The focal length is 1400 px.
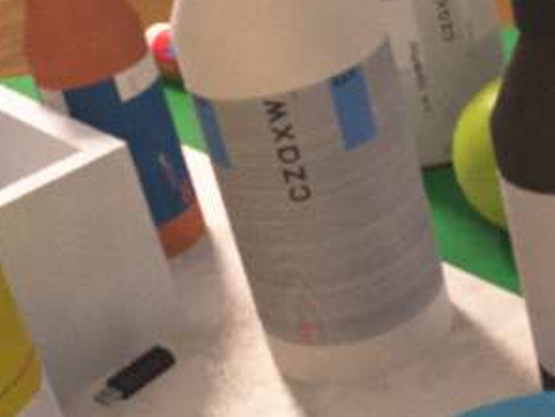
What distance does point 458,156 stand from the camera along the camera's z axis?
0.492 meters

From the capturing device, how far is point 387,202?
1.398 feet

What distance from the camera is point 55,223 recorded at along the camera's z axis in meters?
0.467

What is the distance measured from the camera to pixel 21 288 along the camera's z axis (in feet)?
1.528

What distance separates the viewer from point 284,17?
39.5 cm

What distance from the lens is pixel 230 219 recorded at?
1.451 ft
